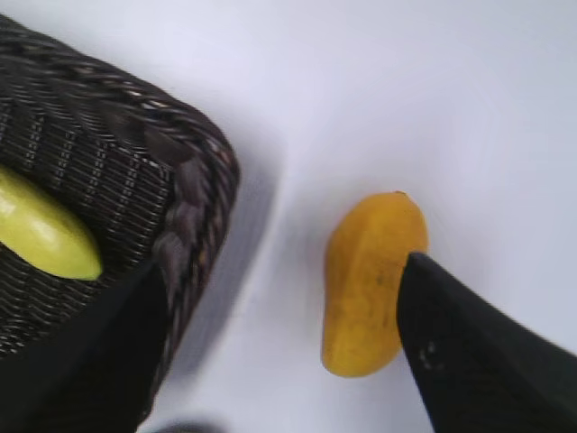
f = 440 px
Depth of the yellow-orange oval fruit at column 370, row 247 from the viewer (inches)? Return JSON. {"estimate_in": 9.4}
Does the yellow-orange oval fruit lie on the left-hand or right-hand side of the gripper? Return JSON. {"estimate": "right"}
